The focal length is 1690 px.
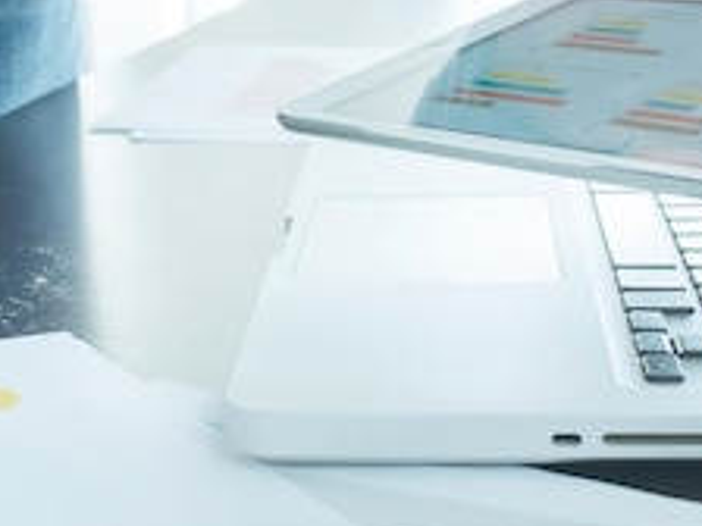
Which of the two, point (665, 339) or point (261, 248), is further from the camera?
point (261, 248)

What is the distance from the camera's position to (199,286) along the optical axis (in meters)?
0.60

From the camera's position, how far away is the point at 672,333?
48cm

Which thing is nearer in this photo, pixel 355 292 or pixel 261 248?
pixel 355 292

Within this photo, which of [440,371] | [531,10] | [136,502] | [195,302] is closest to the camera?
[136,502]

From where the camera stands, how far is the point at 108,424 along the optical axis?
0.44 meters

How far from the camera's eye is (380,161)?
0.73 metres

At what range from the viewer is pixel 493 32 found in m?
0.67

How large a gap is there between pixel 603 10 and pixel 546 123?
0.18 meters

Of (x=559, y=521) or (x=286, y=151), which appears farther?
(x=286, y=151)

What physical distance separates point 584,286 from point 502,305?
30 mm

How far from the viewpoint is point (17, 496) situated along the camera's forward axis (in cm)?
35

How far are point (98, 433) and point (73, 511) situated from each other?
0.25ft

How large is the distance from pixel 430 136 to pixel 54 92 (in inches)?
18.2

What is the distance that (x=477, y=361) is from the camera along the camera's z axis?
0.47 metres

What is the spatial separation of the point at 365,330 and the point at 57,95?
18.5 inches

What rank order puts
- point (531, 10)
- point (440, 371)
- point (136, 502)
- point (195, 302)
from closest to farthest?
point (136, 502)
point (440, 371)
point (195, 302)
point (531, 10)

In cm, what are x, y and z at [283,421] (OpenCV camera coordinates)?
(-2, 4, 44)

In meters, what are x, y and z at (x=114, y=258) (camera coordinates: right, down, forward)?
(-0.09, 0.00, 0.63)

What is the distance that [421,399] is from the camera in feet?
1.47

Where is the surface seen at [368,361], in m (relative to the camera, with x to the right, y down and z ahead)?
(0.00, 0.03, 0.47)

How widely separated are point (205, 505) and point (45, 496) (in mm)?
43

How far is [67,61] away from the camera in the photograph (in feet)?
3.25
